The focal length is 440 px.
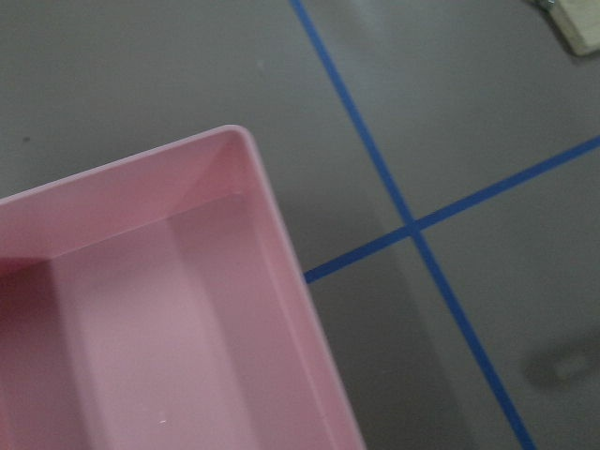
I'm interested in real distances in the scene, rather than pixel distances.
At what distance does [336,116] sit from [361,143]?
35 mm

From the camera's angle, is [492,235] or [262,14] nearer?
[492,235]

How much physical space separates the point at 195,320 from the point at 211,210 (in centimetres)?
9.2

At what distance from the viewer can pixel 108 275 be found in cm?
35.5

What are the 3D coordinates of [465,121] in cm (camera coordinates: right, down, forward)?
(15.6, -10.1, 41.3)

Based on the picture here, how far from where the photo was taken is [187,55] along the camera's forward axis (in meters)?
0.41

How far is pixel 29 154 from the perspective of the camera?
1.247 feet

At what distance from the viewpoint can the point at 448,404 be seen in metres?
0.35

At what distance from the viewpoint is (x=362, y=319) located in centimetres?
36.0

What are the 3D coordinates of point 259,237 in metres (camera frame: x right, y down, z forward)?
(-0.035, 0.009, 0.368)

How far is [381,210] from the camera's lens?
1.265 feet

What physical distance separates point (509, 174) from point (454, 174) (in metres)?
0.05

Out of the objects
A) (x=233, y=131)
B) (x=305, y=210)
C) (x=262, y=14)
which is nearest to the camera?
(x=233, y=131)

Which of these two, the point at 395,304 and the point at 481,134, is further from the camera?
the point at 481,134

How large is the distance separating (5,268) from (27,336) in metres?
0.06

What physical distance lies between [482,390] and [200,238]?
0.858 feet

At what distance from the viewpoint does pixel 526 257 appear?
382 millimetres

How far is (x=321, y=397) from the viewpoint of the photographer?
33.0 cm

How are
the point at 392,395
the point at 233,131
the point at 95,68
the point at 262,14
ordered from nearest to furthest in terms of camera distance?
the point at 233,131 < the point at 392,395 < the point at 95,68 < the point at 262,14

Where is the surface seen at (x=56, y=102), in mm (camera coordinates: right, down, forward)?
(-221, -113, 394)

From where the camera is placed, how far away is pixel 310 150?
0.40 m

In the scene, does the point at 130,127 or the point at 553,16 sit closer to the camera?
the point at 130,127

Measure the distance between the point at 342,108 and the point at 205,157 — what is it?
0.538 feet
